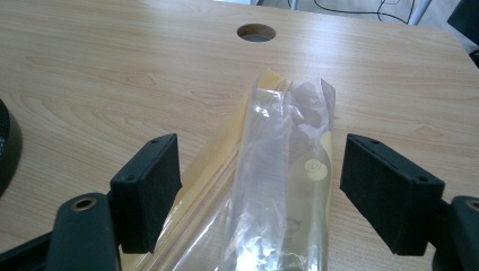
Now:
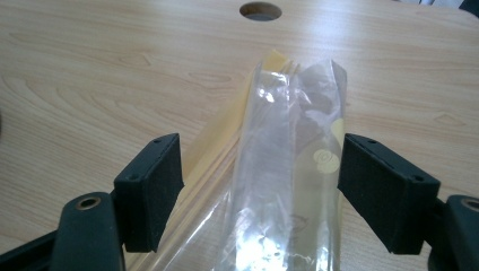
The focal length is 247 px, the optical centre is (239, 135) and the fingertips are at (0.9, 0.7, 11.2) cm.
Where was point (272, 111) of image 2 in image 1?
[268, 125]
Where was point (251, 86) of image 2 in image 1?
[248, 102]
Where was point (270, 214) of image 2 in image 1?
[267, 218]
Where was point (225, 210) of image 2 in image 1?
[226, 215]
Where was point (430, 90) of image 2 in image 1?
[412, 104]
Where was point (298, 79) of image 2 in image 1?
[291, 96]
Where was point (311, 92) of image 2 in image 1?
[302, 107]
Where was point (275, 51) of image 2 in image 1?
[270, 70]
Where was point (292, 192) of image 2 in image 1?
[286, 198]
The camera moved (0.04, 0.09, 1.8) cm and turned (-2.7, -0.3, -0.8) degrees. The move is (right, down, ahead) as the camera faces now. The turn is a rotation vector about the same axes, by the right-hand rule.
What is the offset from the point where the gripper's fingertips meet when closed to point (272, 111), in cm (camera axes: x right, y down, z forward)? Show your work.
In image 1: (268, 125)
Lens distortion: small
Corrected for the turn = (268, 125) rotated by (2.7, 0.3, 0.8) degrees = (270, 114)
Shift in y = 114 - 111 = 3 px, too small to triangulate
Depth ≈ 17.4 cm
Right of the camera = (x - centre x) * depth / focal length = (272 - 239) * 17.4 / 247 = 2.3 cm
Down from the camera = (y - centre y) * depth / focal length = (111 - 135) * 17.4 / 247 = -1.7 cm
Offset = (right, down, depth) - fingertips = (2.3, -1.7, 17.4) - (0.9, 0.7, 11.2) = (1.4, -2.4, 6.2) cm
If I closed now, would that point be between the fingertips? no
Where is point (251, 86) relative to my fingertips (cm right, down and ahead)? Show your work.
In image 1: (248, 102)
Lens distortion: small
Corrected for the turn = (248, 102) rotated by (2.7, 0.3, 0.8) degrees = (250, 90)
Shift in y = 90 - 86 = 4 px, too small to triangulate
Depth ≈ 18.9 cm
Right of the camera = (x - centre x) * depth / focal length = (251 - 239) * 18.9 / 247 = 0.9 cm
Down from the camera = (y - centre y) * depth / focal length = (86 - 135) * 18.9 / 247 = -3.7 cm
Offset = (right, down, depth) - fingertips = (0.9, -3.7, 18.9) - (0.9, 0.7, 11.2) = (0.0, -4.4, 7.7) cm
If I closed now, would that point be between the fingertips? no
